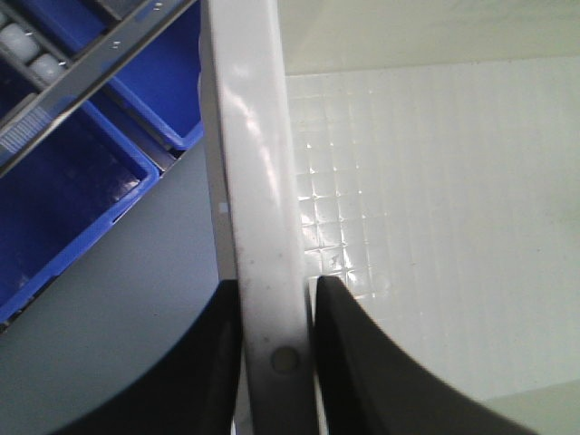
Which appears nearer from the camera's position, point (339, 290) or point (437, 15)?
point (339, 290)

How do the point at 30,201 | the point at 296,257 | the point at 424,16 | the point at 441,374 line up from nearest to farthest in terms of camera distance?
the point at 296,257 → the point at 424,16 → the point at 441,374 → the point at 30,201

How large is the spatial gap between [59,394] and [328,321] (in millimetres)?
1043

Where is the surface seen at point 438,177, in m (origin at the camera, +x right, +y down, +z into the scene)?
(0.119, -0.015, 0.335)

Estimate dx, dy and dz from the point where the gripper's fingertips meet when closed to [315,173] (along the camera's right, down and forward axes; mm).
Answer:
(26, -47, 195)

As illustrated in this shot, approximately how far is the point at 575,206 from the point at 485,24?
0.17 m

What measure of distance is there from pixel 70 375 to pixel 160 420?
1.04 metres

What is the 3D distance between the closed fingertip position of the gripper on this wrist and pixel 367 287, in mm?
210

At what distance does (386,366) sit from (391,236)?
10.01 inches

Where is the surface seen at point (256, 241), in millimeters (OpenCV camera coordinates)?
(-5, 10, 96)

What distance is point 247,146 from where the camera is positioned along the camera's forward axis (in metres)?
0.10

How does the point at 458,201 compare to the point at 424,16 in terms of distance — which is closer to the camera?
the point at 424,16

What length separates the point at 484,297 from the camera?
334 millimetres

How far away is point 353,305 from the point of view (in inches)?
3.80

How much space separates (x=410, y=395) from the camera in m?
0.07

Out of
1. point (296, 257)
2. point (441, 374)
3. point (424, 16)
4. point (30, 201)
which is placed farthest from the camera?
point (30, 201)

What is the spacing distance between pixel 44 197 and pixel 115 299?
25.4 cm

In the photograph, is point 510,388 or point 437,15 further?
point 510,388

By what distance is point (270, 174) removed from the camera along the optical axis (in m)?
0.10

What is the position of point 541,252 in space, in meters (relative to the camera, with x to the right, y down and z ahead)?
(0.201, 0.042, 0.345)

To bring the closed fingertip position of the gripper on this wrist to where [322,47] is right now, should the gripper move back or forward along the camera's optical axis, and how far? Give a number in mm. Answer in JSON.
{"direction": "forward", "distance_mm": 155}

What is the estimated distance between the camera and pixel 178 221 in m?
0.97

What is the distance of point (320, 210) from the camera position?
31.5 cm

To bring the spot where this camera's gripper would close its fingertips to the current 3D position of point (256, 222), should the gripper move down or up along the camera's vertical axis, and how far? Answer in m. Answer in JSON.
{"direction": "up", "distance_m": 0.025}

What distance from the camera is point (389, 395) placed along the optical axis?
0.225ft

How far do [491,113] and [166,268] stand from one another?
0.77m

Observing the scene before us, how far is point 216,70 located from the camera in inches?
3.94
